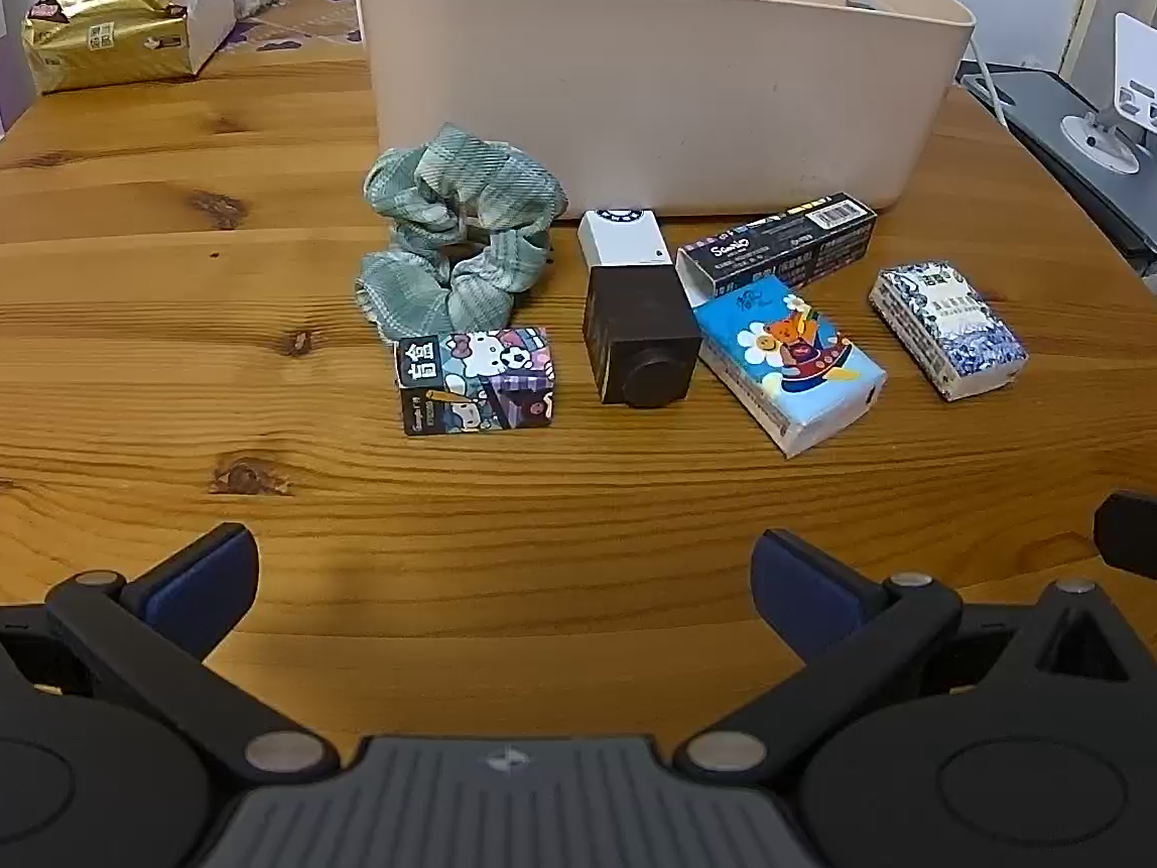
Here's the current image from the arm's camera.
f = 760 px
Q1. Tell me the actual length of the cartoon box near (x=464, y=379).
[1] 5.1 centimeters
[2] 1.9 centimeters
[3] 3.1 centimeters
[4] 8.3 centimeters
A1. [1]

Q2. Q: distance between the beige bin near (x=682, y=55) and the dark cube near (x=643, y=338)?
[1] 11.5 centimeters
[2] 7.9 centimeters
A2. [1]

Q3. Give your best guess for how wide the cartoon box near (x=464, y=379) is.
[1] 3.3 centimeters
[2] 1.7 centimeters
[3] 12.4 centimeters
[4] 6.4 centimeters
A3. [1]

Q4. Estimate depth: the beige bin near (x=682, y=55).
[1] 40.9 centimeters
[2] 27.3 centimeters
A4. [2]

